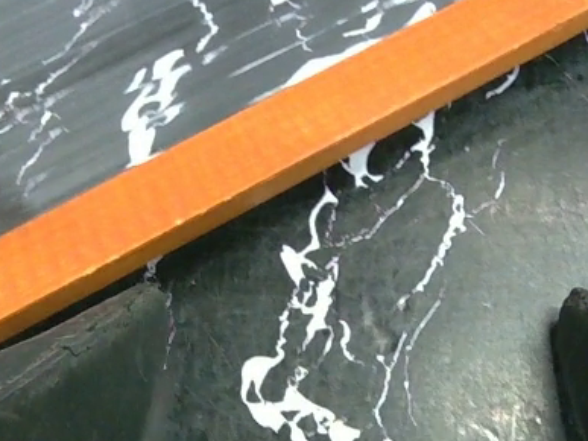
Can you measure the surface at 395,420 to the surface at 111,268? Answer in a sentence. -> From the surface at 395,420 to the surface at 111,268 it is 7.1 centimetres.
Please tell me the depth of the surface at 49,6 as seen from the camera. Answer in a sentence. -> Along the camera's viewing axis, the surface at 49,6 is 20.4 centimetres out.
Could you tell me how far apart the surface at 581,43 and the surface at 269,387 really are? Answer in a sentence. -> From the surface at 581,43 to the surface at 269,387 it is 12.4 centimetres.
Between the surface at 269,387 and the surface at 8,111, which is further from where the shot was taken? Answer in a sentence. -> Given the surface at 8,111 and the surface at 269,387, the farther one from the lens is the surface at 8,111.
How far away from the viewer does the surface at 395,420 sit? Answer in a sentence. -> The picture puts the surface at 395,420 at a depth of 14.6 centimetres.
